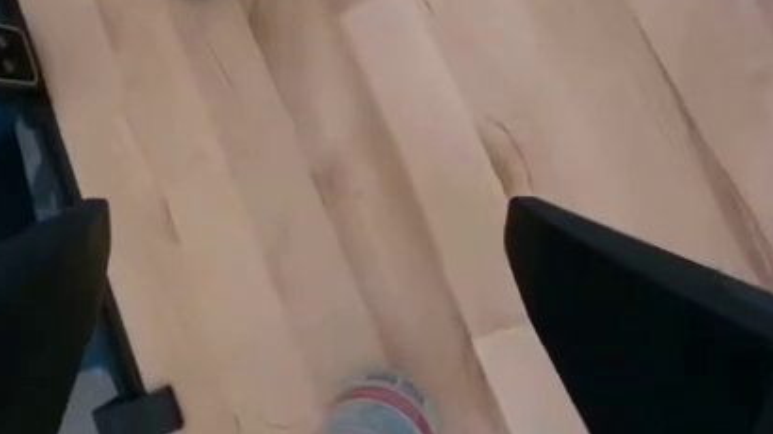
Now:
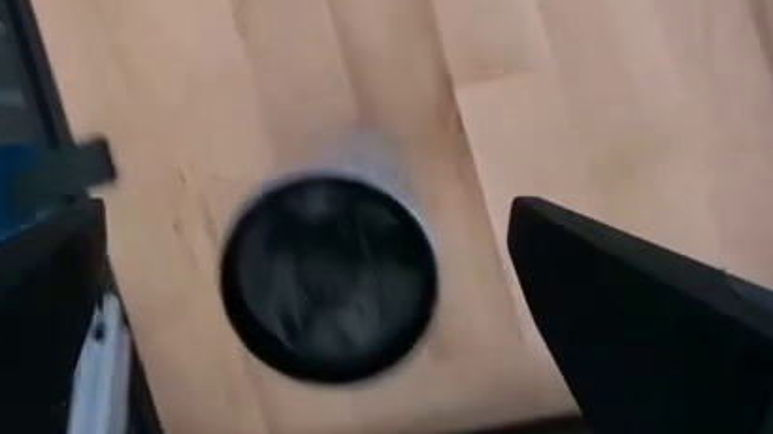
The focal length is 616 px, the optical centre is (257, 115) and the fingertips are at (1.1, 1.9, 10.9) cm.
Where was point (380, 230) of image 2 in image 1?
out of view
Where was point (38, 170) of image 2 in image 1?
[119, 417]
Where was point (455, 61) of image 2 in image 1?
[469, 312]
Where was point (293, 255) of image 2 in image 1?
out of view
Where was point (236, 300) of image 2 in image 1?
out of view
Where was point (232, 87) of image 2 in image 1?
[275, 340]
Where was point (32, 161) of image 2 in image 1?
[114, 410]
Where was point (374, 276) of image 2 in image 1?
out of view
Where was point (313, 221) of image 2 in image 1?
out of view
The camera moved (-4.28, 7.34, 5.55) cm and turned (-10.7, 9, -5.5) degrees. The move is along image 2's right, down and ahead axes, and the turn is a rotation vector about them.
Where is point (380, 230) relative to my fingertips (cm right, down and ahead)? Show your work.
Match in image 1: out of view, so can't triangulate
Depth ≈ 15.1 cm
Right of the camera = (x - centre x) · depth / focal length = (380 - 257) · 15.1 / 616 = 3.0 cm
Down from the camera = (y - centre y) · depth / focal length = (230 - 115) · 15.1 / 616 = 2.8 cm
From the fingertips = (right, down, depth) - fingertips = (3.0, 2.8, 15.1) - (1.1, 1.9, 10.9) = (1.9, 0.9, 4.2) cm
Between the fingers? no
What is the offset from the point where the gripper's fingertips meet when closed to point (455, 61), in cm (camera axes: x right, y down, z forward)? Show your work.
Match in image 1: (469, 312)
Lens distortion: small
With the camera's turn undone = (469, 312) rotated by (10.7, -9, 5.5) degrees = (346, 199)
Parallax in y = 199 - 61 = 138 px
Pixels from centre = 199 - 115 = 84 px
Depth = (focal length · move down - pixels from centre · move ahead) / parallax = (616 · 7.34 - 84 · 5.55) / 138 = (4521.44 - 466.2) / 138 = 4055.24 / 138 = 29.4 cm
Right of the camera = (x - centre x) · depth / focal length = (455 - 257) · 29.4 / 616 = 9.4 cm
Down from the camera = (y - centre y) · depth / focal length = (61 - 115) · 29.4 / 616 = -2.6 cm
From the fingertips = (right, down, depth) - fingertips = (9.4, -2.6, 29.4) - (1.1, 1.9, 10.9) = (8.3, -4.5, 18.5) cm
Between the fingers? no
